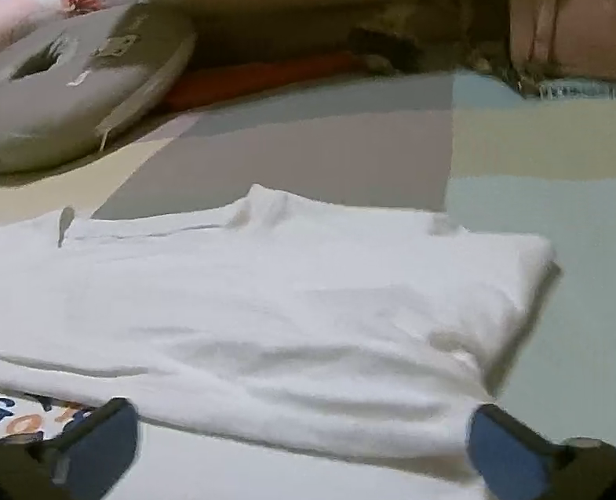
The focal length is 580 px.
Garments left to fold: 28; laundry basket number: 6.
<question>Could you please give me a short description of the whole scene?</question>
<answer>A white garment lies across a surface with large blocks of muted colour, with the dark and blue tips of a gripper at the bottom corners. Behind it on the left is a grey, rounded object with a hole in it, and there are reddish and pinkish items along the back. A bit of white material with a colourful print shows at the lower left.</answer>
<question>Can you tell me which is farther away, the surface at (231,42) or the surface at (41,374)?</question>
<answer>the surface at (231,42)</answer>
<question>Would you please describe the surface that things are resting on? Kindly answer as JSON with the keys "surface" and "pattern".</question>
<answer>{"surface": "cloth-like covering, possibly a bed sheet", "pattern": "large blocks of muted colours"}</answer>
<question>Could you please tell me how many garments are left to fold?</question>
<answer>28 garments</answer>
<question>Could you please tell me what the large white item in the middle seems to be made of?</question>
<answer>Soft fabric</answer>
